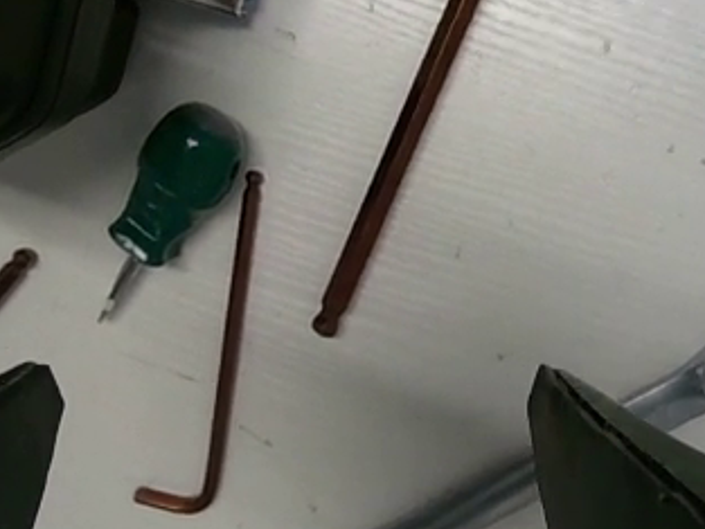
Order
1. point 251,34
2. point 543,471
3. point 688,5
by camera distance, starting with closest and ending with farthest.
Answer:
point 543,471
point 688,5
point 251,34

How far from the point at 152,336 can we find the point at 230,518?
0.271 ft

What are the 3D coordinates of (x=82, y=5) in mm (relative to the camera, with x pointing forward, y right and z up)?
(225, -69, 66)

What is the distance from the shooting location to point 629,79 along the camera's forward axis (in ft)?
0.991

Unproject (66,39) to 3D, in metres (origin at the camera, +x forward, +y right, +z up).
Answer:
(0.224, -0.073, 0.057)

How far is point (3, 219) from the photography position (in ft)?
1.158

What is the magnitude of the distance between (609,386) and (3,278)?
24.0cm

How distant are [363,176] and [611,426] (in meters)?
0.218

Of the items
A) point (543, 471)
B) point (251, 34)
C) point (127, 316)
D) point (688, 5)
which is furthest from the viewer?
point (127, 316)

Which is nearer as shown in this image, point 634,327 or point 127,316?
point 634,327

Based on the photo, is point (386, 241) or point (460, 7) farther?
point (386, 241)

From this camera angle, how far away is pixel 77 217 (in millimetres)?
347

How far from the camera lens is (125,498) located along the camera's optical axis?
368 millimetres

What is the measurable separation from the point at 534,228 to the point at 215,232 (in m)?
0.120

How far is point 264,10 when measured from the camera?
31.9cm

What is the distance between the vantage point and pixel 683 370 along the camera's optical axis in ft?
1.027

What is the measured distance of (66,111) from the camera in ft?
0.795

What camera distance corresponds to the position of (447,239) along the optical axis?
0.323m

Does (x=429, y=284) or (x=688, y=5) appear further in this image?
(x=429, y=284)

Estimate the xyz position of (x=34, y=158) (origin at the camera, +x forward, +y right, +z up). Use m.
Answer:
(0.346, -0.125, 0.042)

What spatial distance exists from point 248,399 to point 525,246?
123mm

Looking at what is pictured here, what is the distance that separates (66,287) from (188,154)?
90mm

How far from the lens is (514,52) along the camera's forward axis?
1.007ft
